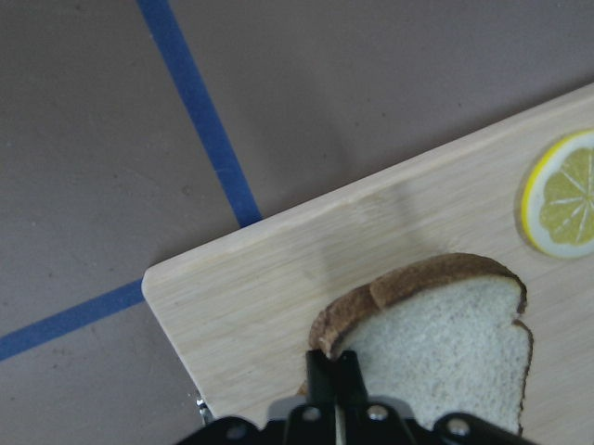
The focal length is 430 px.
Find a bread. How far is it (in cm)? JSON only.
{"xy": [438, 337], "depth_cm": 15.7}
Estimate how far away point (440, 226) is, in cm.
18.1
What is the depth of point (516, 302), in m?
0.16
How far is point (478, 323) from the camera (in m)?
0.16
